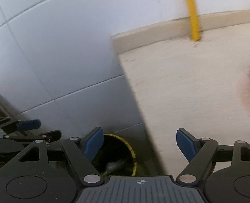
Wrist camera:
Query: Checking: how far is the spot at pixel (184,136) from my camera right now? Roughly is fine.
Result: 0.11 meters
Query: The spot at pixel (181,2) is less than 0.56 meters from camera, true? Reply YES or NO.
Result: YES
